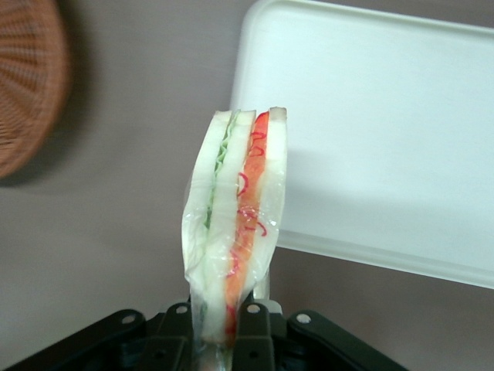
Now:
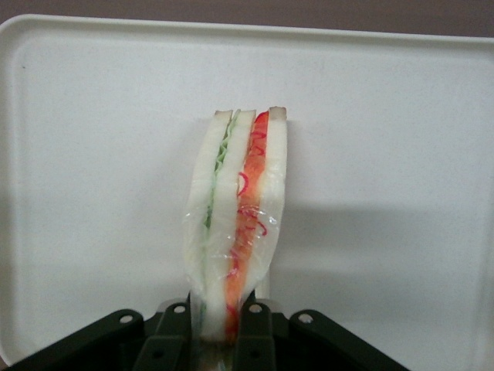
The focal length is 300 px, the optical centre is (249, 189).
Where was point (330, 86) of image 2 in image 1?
[476, 69]
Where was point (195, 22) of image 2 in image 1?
[392, 13]
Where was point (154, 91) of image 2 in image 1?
[352, 58]
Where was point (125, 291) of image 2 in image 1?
[303, 191]
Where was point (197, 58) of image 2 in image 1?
[386, 38]
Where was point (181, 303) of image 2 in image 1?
on the gripper
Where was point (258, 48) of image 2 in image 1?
[431, 36]
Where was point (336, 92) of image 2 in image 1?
[479, 74]
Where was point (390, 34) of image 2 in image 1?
out of view
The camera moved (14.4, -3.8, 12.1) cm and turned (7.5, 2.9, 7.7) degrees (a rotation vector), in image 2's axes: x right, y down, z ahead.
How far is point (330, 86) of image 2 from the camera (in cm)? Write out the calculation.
Match in image 1: (476, 69)
Lens distortion: small
Without the rotation = (476, 69) rotated by (-7.5, -2.9, -7.7) degrees = (429, 90)
Disparity in x = 429 - 330 = 99 px
Pixels from centre = 429 - 249 = 180 px
Depth = (focal length · move right - pixels from centre · move ahead) / disparity = (300 · 14.4 - 180 · 12.1) / 99 = (4320 - 2178) / 99 = 2142 / 99 = 21.6 cm
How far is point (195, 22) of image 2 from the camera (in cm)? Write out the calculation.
Match in image 1: (392, 13)
Lens distortion: small
Without the rotation = (392, 13) rotated by (-7.5, -2.9, -7.7) degrees = (345, 50)
Disparity in x = 345 - 195 = 150 px
Pixels from centre = 345 - 249 = 96 px
Depth = (focal length · move right - pixels from centre · move ahead) / disparity = (300 · 14.4 - 96 · 12.1) / 150 = (4320 - 1161.6) / 150 = 3158.4 / 150 = 21.1 cm
